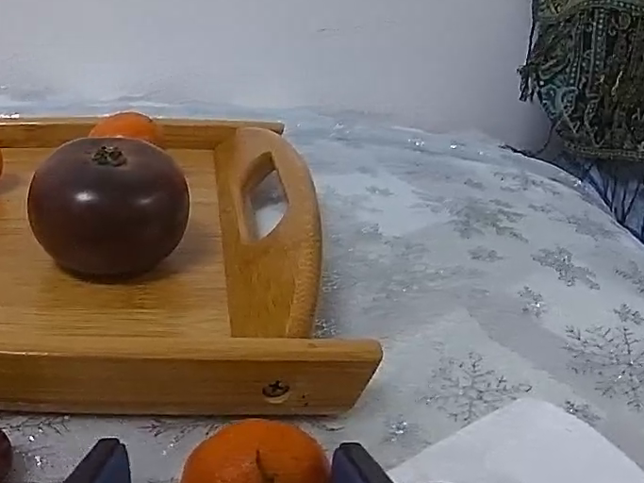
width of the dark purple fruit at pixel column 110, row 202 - 6.4 centimetres.
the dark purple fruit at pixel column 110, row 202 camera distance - 25.8 centimetres.
